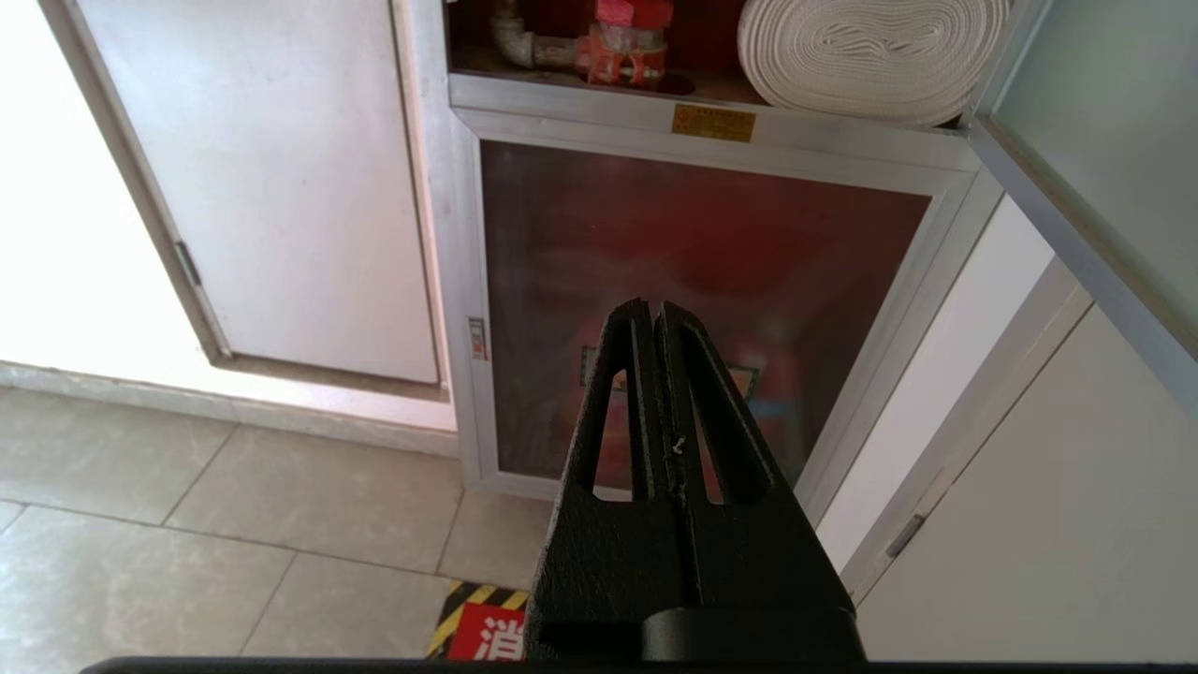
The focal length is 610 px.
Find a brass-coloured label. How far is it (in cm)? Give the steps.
Position in the image: (708, 123)
Endpoints: (674, 117), (752, 128)
Span in pixels = sqrt((752 - 674)**2 + (128 - 117)**2) = 79 px
Actual span ~ 9.0 cm
Distance from the camera = focal length * actual span / span in pixels = 610 * 9.0 / 79 = 69.5 cm
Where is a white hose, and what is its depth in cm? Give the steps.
Position in the image: (875, 59)
Endpoints: (741, 62), (984, 62)
Span in pixels = 984 - 741 = 243 px
Actual span ~ 25.8 cm
Distance from the camera = focal length * actual span / span in pixels = 610 * 25.8 / 243 = 64.8 cm
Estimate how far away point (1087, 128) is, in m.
0.508
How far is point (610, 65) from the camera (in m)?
0.714
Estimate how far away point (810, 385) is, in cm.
94.5
